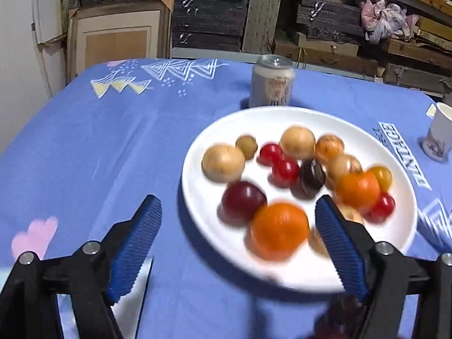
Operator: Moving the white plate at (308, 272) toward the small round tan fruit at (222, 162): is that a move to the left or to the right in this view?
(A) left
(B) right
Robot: (A)
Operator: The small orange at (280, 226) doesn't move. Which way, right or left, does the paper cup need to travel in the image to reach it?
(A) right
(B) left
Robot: (B)
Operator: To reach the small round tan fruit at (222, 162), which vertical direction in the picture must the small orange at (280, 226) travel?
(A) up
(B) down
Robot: (A)
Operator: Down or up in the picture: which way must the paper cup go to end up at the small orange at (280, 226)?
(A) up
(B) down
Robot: (B)
